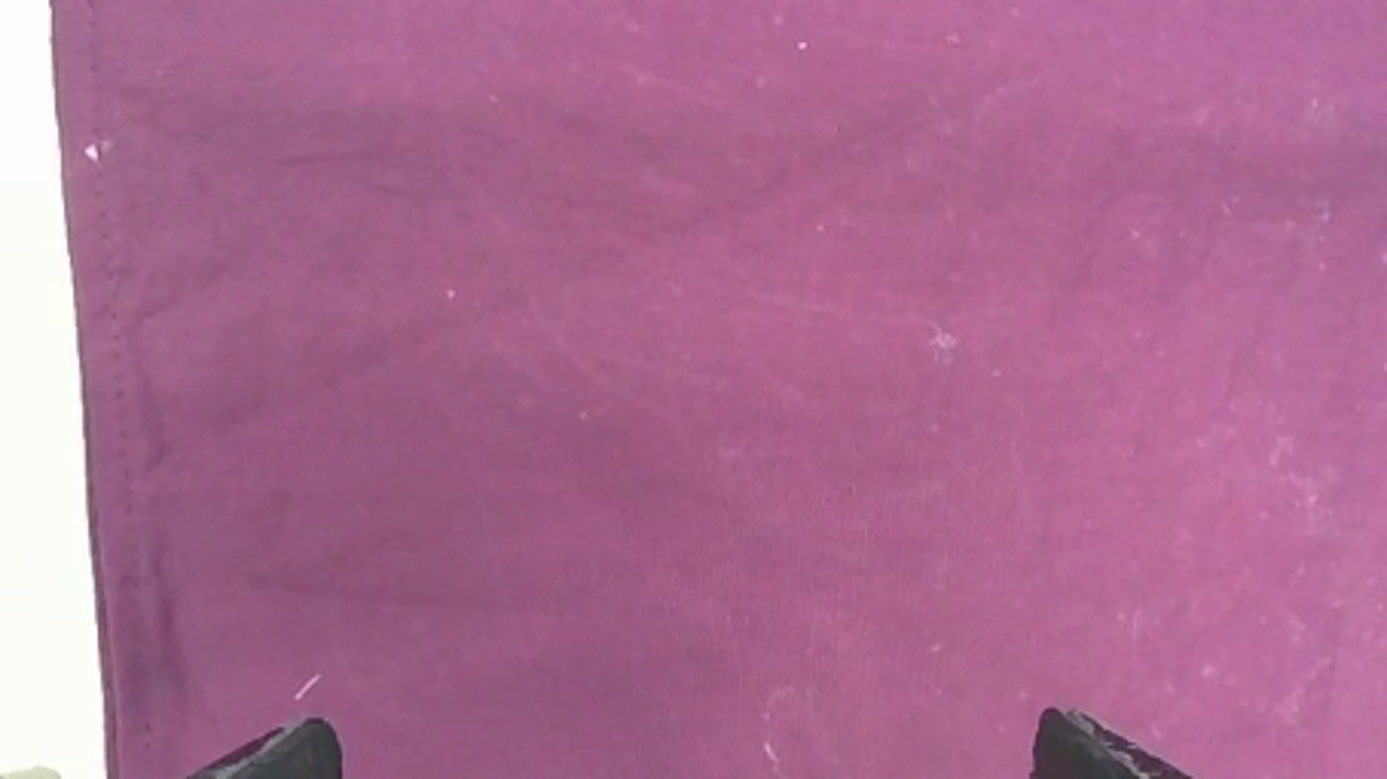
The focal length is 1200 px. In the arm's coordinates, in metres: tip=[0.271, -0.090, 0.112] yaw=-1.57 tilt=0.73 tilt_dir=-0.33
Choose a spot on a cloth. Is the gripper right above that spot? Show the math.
Cloth: pixel (756, 294)
Where the gripper would land: (573, 579)
Gap right in the image ≈ 0.038 m
Gap up in the image ≈ 0.057 m
Image right, in the arm's axes = (cos(yaw), sin(yaw)) = (cos(-1.57), sin(-1.57)) = (0.001, -1.000)
Image up, in the arm's axes = (-sin(yaw), cos(yaw)) = (1.000, 0.001)
Move = gap right × image right + gap up × image up = 0.038 × (0.001, -1.000) + 0.057 × (1.000, 0.001) = (0.057, -0.038) m
New position = tip + move = (0.271, -0.090) + (0.057, -0.038) = (0.328, -0.128) m
Distance to move = √(0.057² + (-0.038)²) = 0.069 m
Lined up (within 0.02 m)? 0.069 ≥ 0.02, so no
